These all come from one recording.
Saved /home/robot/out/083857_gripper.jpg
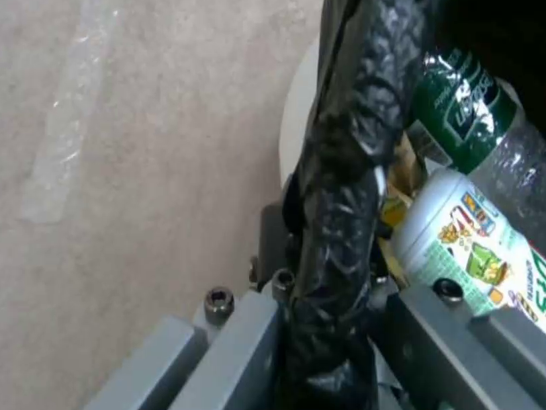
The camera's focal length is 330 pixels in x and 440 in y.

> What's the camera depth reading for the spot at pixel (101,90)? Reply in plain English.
Roughly 0.384 m from the viewpoint.
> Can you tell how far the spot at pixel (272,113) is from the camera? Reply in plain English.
The spot at pixel (272,113) sits about 0.391 m away.
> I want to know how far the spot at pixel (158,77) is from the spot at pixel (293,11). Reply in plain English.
It comes to 0.182 m.
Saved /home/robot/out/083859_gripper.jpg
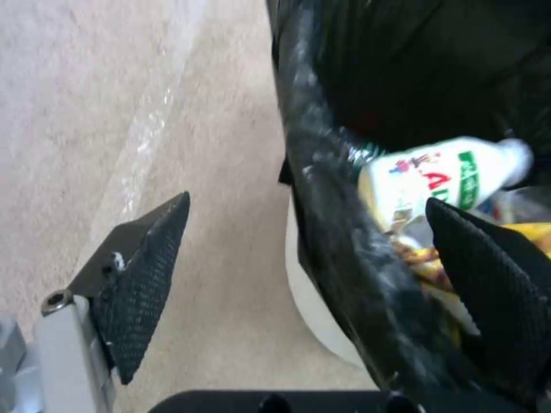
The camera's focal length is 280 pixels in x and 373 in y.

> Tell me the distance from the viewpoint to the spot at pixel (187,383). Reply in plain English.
I'd estimate 0.324 m.
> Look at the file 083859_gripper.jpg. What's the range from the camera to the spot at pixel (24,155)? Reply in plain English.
Its depth is about 0.378 m.
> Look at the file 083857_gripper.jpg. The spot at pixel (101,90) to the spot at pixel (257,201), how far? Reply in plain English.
Roughly 0.213 m in a straight line.
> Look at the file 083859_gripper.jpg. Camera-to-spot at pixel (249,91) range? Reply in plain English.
Depth: 0.429 m.
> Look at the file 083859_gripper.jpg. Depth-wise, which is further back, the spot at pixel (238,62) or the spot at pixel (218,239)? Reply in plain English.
The more distant is the spot at pixel (238,62).
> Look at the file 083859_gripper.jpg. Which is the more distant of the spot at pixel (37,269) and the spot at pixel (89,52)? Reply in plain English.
The spot at pixel (89,52) is further.
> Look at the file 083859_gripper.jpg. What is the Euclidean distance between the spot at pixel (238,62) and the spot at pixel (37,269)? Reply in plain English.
~0.342 m
